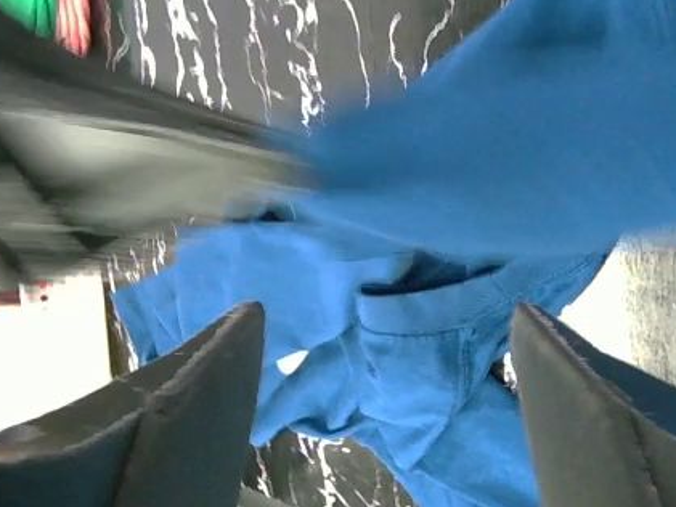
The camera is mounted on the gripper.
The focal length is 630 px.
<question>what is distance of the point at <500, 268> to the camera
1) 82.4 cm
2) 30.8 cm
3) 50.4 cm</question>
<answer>2) 30.8 cm</answer>
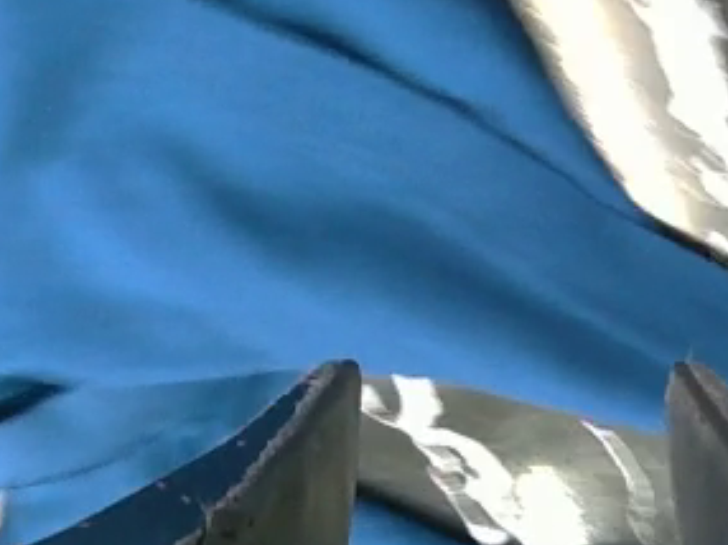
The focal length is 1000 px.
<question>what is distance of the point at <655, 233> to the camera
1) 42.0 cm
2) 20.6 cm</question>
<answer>2) 20.6 cm</answer>
